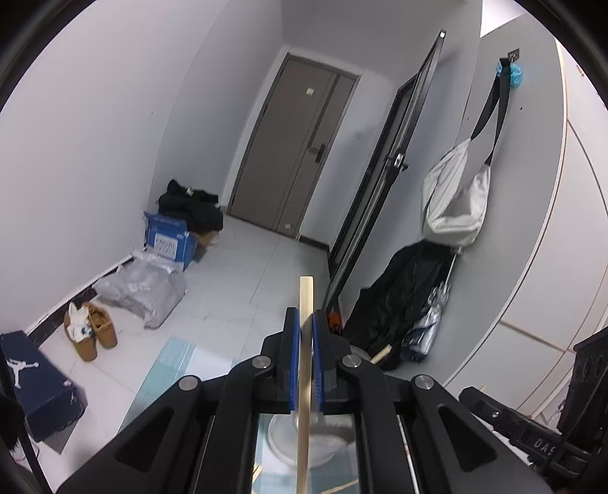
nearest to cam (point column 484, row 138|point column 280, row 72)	point column 484, row 138
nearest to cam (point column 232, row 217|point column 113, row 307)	point column 113, row 307
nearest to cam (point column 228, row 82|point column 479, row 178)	point column 479, row 178
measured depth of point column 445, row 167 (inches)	19
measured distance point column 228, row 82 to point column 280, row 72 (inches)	39
